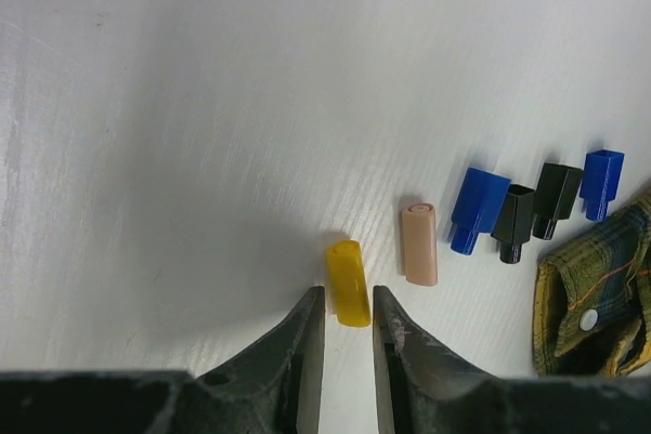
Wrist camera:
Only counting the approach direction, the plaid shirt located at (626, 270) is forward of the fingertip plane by 0.050 metres.
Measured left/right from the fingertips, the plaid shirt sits 0.150 metres right.
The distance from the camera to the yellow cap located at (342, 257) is 0.142 metres.
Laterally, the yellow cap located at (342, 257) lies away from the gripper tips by 0.001 metres left.
